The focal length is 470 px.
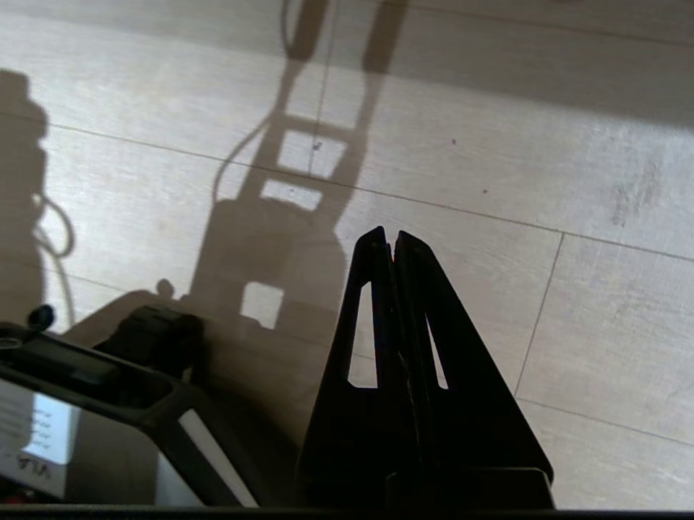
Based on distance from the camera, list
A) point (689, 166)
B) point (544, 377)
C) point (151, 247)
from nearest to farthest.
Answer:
point (689, 166) < point (544, 377) < point (151, 247)

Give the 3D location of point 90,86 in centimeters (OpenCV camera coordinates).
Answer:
(-32.4, -22.0, 59.1)

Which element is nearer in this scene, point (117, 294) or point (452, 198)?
point (452, 198)

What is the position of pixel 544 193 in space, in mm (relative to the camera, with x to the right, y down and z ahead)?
(210, -72, 492)

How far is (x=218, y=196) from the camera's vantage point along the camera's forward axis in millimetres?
579

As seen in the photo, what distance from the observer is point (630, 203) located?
1.557 ft

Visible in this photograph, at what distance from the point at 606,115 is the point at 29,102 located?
0.698 metres

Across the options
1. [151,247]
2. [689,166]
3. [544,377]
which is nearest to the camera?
[689,166]

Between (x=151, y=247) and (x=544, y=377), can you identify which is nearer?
(x=544, y=377)

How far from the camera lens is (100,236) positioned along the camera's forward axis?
0.628m

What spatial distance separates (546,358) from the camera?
52.4 cm

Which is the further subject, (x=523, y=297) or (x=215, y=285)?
(x=215, y=285)

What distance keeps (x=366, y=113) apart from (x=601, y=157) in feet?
0.823

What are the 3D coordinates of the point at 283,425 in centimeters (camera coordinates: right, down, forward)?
(-8.4, 21.9, 62.0)

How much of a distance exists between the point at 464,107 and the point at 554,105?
9.0 cm

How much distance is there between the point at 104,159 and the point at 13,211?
6.68 inches

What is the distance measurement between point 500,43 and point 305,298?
0.356 m

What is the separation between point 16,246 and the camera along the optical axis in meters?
0.663

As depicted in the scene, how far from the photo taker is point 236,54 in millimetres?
540

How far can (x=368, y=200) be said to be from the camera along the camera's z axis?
538 mm

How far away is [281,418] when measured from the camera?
2.028ft

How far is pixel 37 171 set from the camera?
24.89 inches

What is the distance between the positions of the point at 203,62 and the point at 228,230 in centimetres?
19.9
